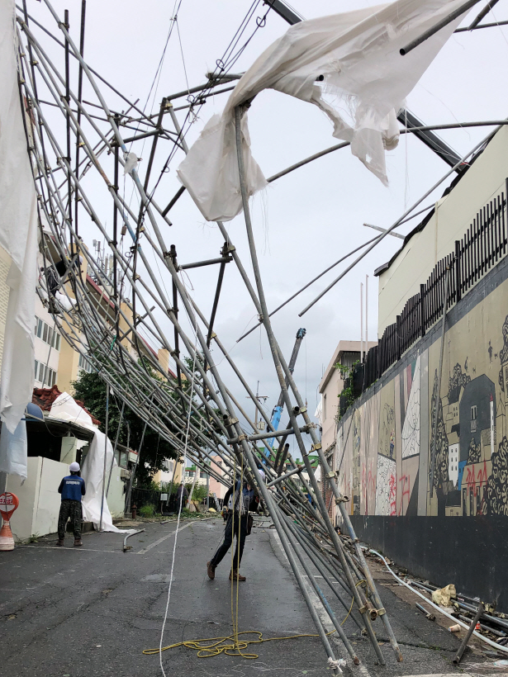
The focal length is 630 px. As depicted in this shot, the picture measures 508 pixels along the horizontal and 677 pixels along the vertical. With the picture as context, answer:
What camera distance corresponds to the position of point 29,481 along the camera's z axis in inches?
553

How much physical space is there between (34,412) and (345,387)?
12164 millimetres

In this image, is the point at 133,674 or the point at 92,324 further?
the point at 92,324

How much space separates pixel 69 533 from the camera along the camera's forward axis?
16233 mm

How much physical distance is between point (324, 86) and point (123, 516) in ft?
81.2

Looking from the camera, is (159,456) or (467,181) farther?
(159,456)

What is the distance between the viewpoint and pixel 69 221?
8.31 metres

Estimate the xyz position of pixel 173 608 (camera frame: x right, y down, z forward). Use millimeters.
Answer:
(-913, 3042, 7102)

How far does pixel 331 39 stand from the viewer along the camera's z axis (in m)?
4.81

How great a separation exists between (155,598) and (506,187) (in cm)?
653

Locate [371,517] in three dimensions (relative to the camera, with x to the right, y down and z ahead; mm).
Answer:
(2959, 4512, 15856)

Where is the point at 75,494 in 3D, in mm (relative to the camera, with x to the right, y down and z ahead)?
(-3894, 3400, 13810)

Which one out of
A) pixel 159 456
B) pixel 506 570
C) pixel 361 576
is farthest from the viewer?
pixel 159 456

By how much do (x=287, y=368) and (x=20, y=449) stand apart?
8712mm

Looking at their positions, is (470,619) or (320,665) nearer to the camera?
(320,665)

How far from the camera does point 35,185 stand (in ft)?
26.9

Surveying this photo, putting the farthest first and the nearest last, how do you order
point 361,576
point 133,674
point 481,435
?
point 481,435 > point 361,576 > point 133,674

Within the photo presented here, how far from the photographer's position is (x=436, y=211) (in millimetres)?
14294

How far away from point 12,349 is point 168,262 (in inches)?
174

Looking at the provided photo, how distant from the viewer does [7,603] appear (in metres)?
7.04

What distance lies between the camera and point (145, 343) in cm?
889

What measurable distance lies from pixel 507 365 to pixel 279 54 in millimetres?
4334

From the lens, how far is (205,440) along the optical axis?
757 cm
